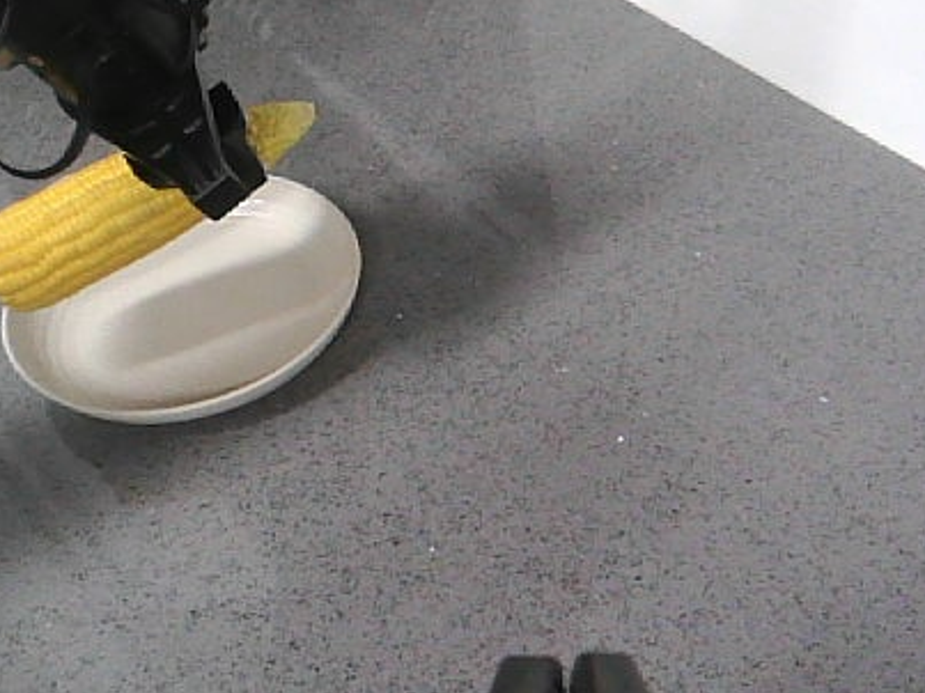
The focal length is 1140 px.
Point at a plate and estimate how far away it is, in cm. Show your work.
Location: (219, 317)
Edge pixels: (48, 396), (356, 242)
Span in pixels = √((356 - 48)² + (396 - 242)²) = 344 px
Actual span ≈ 17.7 cm
Depth = focal length · actual span / span in pixels = 1140 · 17.7 / 344 = 58.7 cm
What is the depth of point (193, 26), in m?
0.465
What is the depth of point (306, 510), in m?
0.543
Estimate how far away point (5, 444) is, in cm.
57.9
